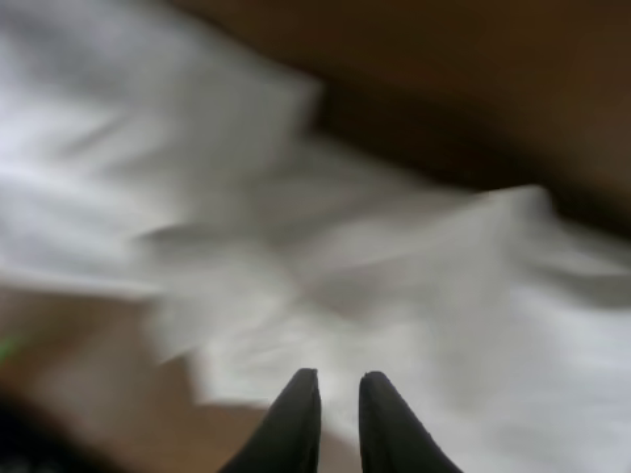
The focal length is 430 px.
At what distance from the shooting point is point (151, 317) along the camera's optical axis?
0.858 ft

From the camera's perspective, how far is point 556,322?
15.1 cm

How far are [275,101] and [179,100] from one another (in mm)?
48

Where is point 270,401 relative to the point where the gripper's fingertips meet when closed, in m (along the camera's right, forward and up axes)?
(-0.029, 0.138, -0.055)

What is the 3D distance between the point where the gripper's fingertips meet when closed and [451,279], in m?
0.082

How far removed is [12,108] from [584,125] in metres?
0.269

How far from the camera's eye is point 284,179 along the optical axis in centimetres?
18.8

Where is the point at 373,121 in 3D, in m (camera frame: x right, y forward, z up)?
(0.025, 0.180, 0.049)

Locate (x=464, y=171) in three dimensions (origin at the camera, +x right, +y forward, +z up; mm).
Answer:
(63, 176, 27)

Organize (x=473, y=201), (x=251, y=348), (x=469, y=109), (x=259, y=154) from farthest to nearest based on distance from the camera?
(x=251, y=348) > (x=259, y=154) > (x=469, y=109) > (x=473, y=201)

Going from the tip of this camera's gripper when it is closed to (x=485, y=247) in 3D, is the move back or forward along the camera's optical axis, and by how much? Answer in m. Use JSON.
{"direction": "forward", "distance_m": 0.055}

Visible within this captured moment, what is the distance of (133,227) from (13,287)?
0.131 m

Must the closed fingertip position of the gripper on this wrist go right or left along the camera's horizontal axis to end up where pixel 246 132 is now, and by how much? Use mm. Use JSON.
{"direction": "left", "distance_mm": 36}

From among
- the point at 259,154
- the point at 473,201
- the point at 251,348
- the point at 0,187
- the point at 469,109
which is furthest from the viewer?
the point at 0,187

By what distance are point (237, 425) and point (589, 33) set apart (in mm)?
277

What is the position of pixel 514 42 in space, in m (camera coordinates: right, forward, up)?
(0.074, 0.154, 0.072)

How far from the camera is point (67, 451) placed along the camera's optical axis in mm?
341

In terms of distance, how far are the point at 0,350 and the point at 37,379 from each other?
0.033m

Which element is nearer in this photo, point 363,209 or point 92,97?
point 363,209

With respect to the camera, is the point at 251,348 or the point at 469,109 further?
the point at 251,348

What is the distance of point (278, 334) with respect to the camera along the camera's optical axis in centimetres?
21.0

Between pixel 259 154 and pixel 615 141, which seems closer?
pixel 615 141

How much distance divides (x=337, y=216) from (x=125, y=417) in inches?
9.40

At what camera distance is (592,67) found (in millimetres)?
149

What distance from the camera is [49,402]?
1.067ft

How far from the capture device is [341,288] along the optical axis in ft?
0.597

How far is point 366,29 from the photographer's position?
16.7 cm
